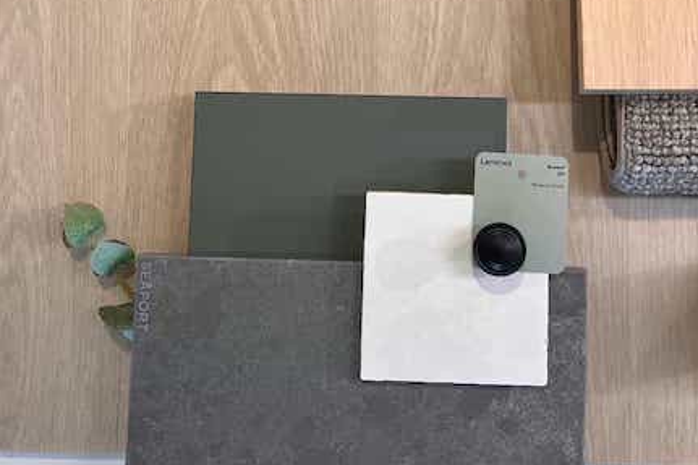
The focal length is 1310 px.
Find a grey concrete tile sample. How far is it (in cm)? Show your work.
Pixel: (311, 402)
Endpoints: (133, 360), (580, 438)
Size in pixels = √((580 − 133)² + (438 − 360)²) = 454 px
Real size ≈ 28.1 cm
Depth = focal length × real size / size in pixels = 1310 × 28.1 / 454 = 81.1 cm
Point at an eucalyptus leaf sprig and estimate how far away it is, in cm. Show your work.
Pixel: (102, 261)
Endpoints: (76, 203), (133, 337)
Size in pixels = √((133 − 76)² + (337 − 203)²) = 146 px
Real size ≈ 9.9 cm
Depth = focal length × real size / size in pixels = 1310 × 9.9 / 146 = 88.8 cm
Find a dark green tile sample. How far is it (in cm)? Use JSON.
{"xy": [316, 191], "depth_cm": 85.6}
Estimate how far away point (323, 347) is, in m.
0.813
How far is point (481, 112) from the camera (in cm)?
86.0
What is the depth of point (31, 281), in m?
0.918
